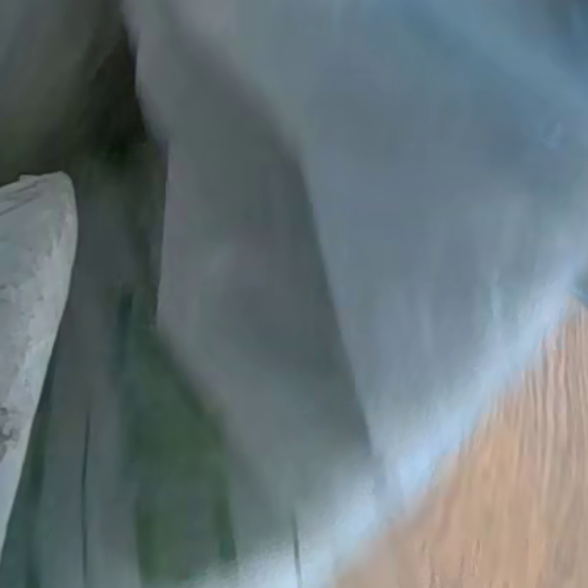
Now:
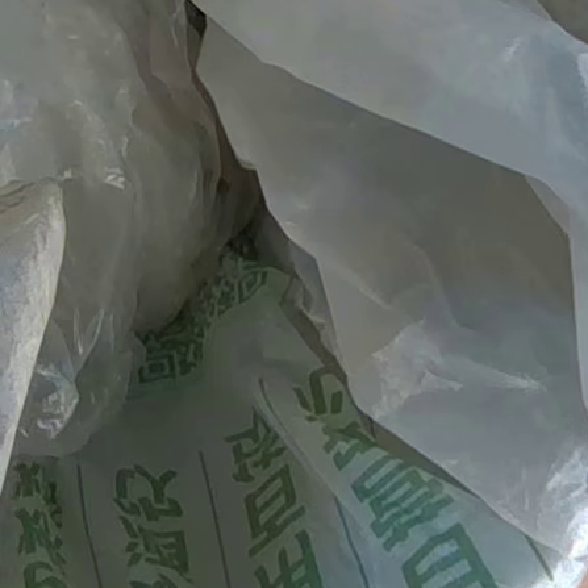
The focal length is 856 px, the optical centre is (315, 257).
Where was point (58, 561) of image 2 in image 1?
out of view
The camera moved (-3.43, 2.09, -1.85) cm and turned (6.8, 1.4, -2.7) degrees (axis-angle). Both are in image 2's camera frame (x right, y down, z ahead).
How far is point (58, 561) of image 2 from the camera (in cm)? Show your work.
Match in image 1: out of view, so can't triangulate
Depth by eye ≈ 18.0 cm
